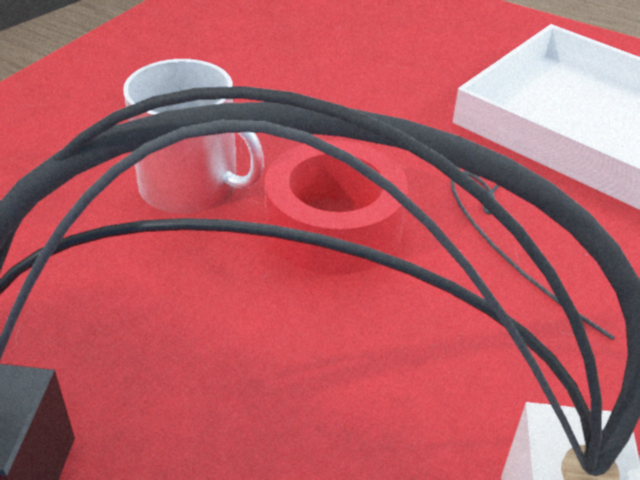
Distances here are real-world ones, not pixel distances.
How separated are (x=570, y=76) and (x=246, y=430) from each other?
553 mm

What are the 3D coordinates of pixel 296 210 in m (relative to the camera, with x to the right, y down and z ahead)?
(-0.018, -0.022, 0.618)

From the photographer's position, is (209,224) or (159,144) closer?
(159,144)

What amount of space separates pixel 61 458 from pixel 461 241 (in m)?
0.351

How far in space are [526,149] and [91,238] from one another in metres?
0.475

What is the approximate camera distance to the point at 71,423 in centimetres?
52.6

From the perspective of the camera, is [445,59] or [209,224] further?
[445,59]

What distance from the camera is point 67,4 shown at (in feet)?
9.742

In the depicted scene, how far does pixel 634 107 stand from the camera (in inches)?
32.50

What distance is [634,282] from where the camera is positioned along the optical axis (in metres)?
0.387

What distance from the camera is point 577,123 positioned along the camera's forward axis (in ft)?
2.626

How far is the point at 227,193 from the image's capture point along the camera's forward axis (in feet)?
2.287

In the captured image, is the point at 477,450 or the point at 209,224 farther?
the point at 477,450

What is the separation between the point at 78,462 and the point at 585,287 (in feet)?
1.292

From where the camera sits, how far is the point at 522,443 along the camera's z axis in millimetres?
453

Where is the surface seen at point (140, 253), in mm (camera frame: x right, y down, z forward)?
(-143, 11, 647)

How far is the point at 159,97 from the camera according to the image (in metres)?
0.326
